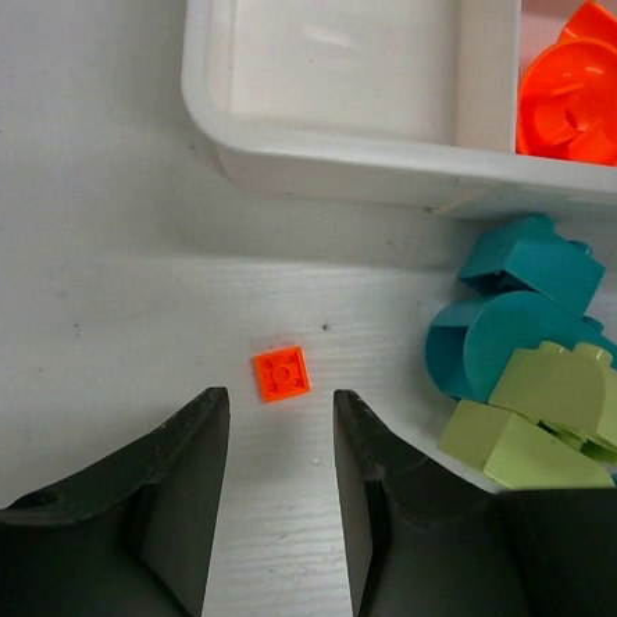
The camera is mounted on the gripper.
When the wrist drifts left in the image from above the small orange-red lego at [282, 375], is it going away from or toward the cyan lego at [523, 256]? away from
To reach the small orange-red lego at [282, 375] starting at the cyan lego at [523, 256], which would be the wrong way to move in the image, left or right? right
